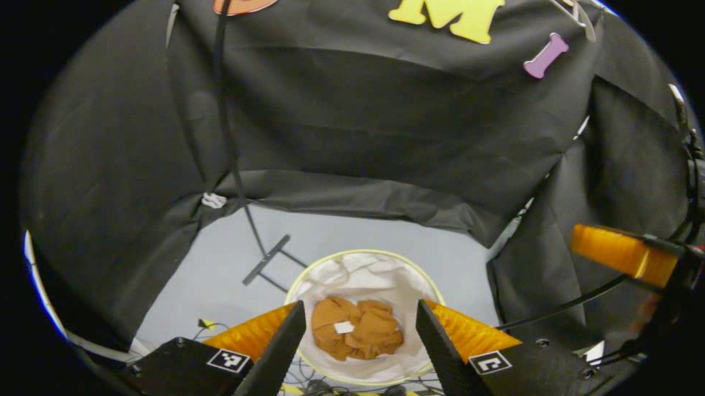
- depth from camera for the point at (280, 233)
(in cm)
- It's 113.2 centimetres away.
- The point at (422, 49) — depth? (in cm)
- The depth is 54.8 centimetres.
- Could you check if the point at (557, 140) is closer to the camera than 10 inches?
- No
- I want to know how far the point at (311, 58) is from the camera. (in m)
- Close to 0.592 metres.
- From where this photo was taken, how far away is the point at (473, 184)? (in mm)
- Looks like 908 millimetres.
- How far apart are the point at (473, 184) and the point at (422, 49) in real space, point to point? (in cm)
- About 65.8 centimetres apart.
